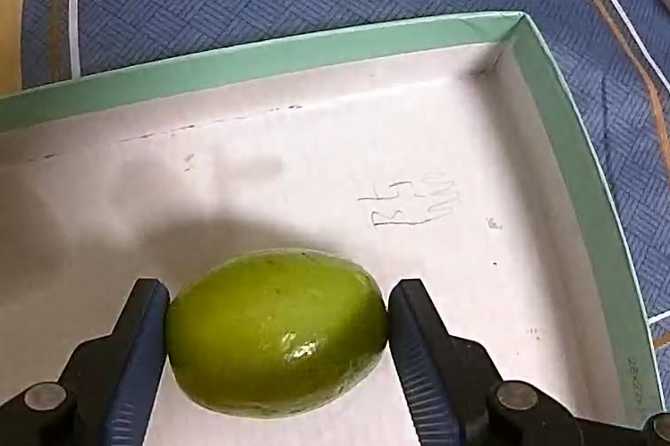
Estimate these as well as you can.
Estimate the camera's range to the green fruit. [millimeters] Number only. 101
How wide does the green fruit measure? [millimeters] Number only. 46
